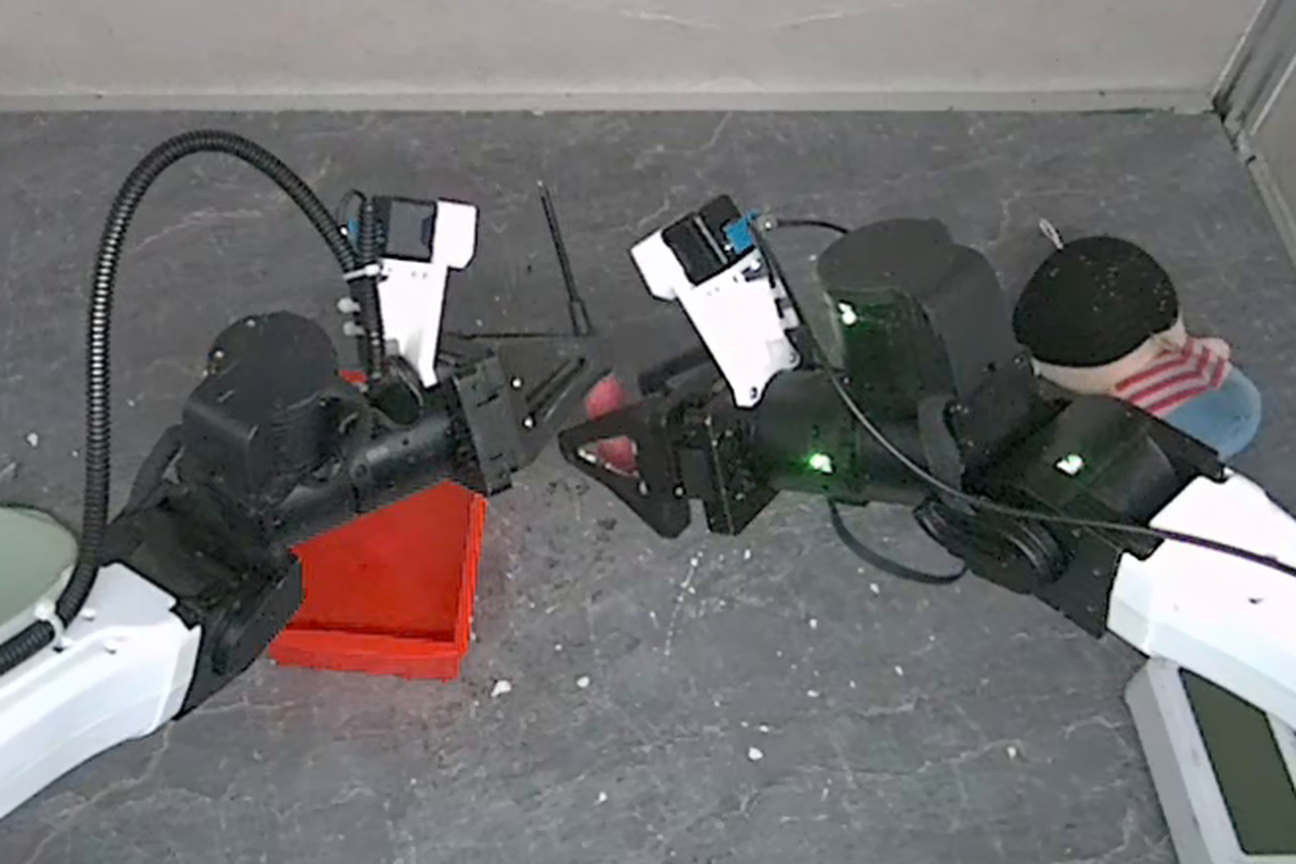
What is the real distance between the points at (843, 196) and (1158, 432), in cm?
62.1
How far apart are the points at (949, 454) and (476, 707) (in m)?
0.430
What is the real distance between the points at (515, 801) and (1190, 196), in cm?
74.2
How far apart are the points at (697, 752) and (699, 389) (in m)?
0.330
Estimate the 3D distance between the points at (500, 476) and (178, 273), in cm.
51.7
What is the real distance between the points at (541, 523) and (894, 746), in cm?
26.3
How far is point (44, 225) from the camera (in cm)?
115.5
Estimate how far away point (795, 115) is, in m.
1.231
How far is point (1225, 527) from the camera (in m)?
0.527
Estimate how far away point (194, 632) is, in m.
0.593
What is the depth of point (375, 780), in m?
0.873
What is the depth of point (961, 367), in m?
0.575
